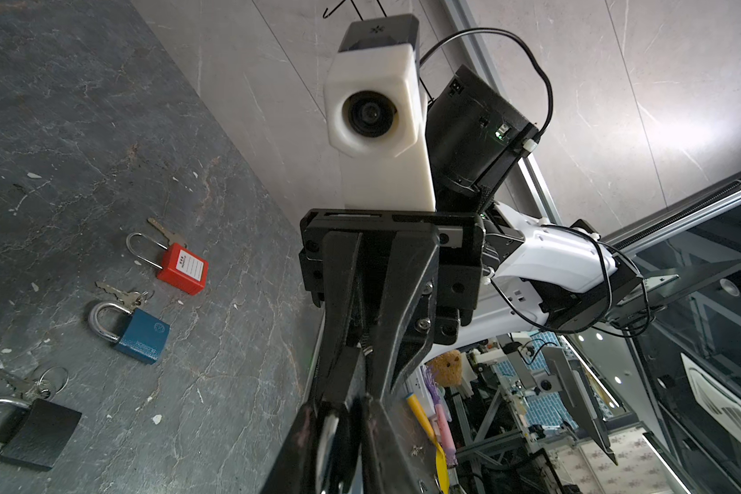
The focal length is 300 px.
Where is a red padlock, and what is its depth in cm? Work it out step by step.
Pixel: (183, 268)
Opposite edges: (147, 236), (203, 288)
Apparent size = sqrt((203 - 147)^2 + (288 - 236)^2) = 76 px
Actual size: about 8.1 cm
Depth = focal length * actual size / apparent size = 300 * 8.1 / 76 = 32.0 cm
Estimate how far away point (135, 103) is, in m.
0.418
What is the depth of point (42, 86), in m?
0.308
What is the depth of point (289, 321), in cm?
48.4
